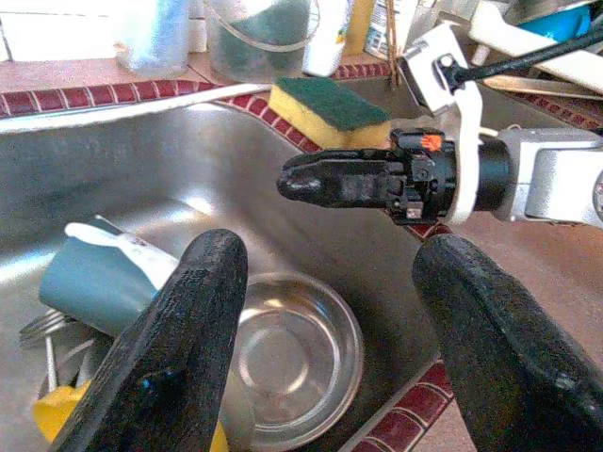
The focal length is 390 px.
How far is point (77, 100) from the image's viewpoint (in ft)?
1.001

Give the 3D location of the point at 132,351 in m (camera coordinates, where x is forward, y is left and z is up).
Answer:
(0.061, 0.028, -0.021)

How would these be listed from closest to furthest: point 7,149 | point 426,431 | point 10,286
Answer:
1. point 426,431
2. point 7,149
3. point 10,286

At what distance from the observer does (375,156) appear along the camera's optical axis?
0.780ft

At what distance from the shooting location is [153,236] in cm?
40.0

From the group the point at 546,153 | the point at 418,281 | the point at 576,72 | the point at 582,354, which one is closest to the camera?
the point at 582,354

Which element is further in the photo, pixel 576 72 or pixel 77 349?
pixel 576 72

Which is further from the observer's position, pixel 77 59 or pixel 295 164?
pixel 77 59

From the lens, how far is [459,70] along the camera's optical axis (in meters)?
0.207

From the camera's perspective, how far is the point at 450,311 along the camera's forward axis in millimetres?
85

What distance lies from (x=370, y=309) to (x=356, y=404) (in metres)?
0.080

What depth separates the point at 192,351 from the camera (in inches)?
2.49

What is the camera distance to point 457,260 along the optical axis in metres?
0.089

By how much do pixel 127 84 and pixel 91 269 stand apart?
169 millimetres

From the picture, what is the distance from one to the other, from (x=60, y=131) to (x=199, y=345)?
30.4 centimetres

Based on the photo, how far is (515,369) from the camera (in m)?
0.062

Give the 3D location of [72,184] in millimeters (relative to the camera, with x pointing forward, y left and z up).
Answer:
(330, 205, 34)

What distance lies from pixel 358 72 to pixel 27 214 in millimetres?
422

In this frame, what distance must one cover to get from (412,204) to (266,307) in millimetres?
206

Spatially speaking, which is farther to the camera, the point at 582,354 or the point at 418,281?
the point at 418,281

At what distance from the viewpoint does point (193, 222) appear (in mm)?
424

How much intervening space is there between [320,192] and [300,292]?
6.59 inches

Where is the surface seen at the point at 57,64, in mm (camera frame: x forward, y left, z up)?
(335, 221, 140)
